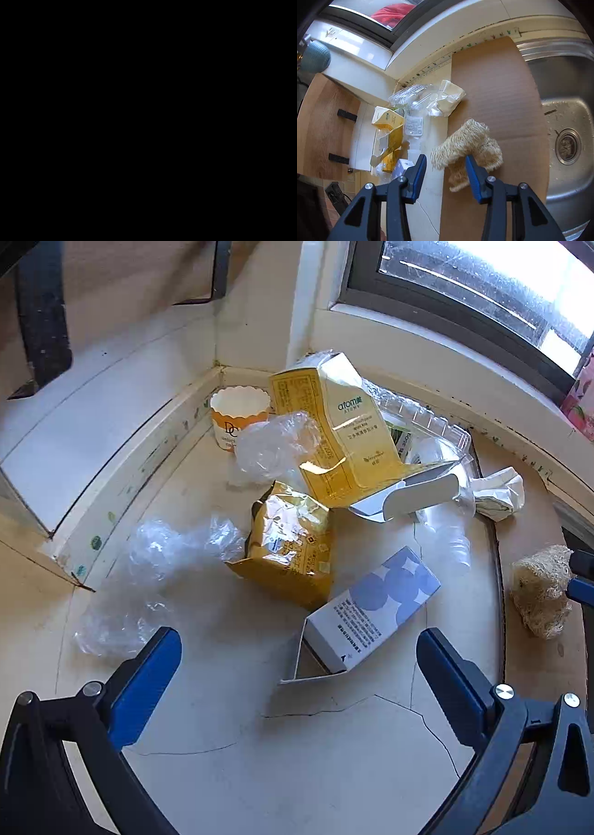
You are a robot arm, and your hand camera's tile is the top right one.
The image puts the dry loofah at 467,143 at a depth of 0.119 metres.
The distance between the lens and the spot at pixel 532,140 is 0.109 metres.
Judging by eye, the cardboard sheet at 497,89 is 0.158 metres from the camera.
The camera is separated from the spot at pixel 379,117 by 0.264 metres.
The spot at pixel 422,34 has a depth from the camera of 0.213 metres.
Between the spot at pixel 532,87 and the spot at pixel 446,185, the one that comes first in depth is the spot at pixel 532,87.
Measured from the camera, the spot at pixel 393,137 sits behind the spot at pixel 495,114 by 0.074 metres.
